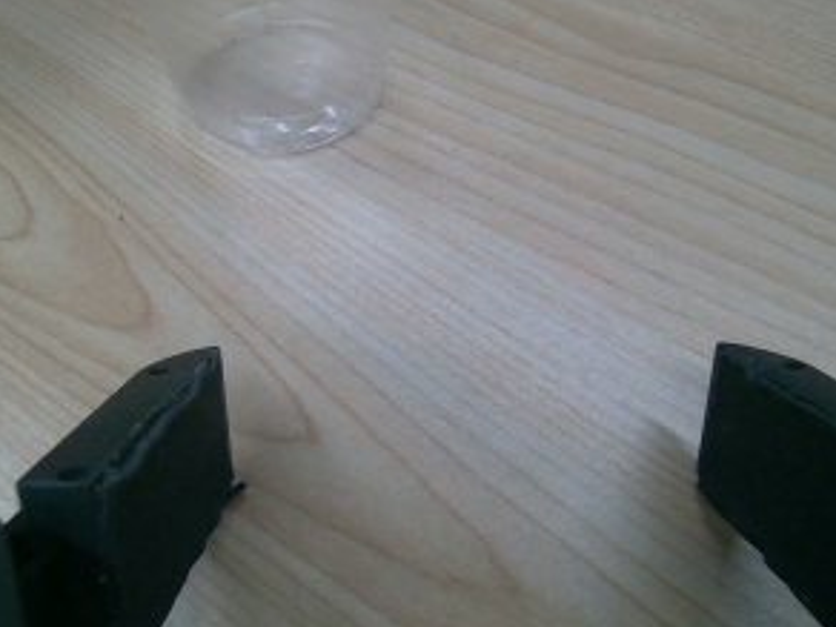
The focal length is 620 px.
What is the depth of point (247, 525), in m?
0.10
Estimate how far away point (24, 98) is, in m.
0.15
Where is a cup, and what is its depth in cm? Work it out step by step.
Position in the image: (276, 55)
Edge pixels: (173, 73), (382, 73)
Apparent span = 382 − 173 = 209 px
Physical span ≈ 4.9 cm
Depth = focal length × physical span / apparent span = 620 × 4.9 / 209 = 14.5 cm
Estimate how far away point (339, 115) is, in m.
0.14
